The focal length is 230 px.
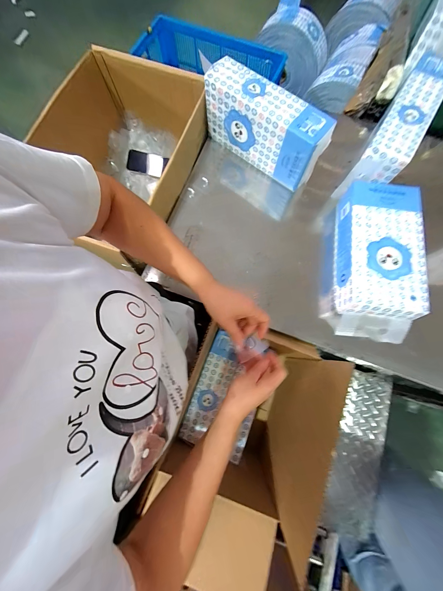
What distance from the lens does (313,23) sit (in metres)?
1.442

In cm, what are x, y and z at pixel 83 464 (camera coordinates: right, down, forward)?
(-10.7, 13.1, 17.6)

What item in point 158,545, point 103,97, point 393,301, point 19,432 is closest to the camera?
point 19,432

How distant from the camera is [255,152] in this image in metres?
0.639

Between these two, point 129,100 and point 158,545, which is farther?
point 129,100

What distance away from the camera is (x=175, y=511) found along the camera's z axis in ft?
1.001

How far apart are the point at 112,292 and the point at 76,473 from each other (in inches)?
5.66

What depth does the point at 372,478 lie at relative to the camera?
725 millimetres

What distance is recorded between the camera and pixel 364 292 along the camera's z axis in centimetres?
48.6

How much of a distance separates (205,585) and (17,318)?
584 millimetres

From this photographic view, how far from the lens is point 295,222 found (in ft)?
2.479

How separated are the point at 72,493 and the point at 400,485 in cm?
95.1

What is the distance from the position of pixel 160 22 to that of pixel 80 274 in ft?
6.277

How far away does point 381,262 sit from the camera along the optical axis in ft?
1.663

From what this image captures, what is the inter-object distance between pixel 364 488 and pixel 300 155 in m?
1.002

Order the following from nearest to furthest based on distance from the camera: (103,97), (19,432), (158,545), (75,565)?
(19,432), (75,565), (158,545), (103,97)

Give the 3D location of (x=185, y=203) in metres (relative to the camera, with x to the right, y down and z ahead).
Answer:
(-0.103, -0.262, 0.646)

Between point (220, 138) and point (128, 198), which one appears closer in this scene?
point (128, 198)

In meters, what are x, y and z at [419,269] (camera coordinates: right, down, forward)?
(0.439, -0.058, 0.503)

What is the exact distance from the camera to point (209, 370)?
665 millimetres

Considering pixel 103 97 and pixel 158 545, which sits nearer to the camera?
pixel 158 545

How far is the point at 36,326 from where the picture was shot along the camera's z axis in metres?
0.160

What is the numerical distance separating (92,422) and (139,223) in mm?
258
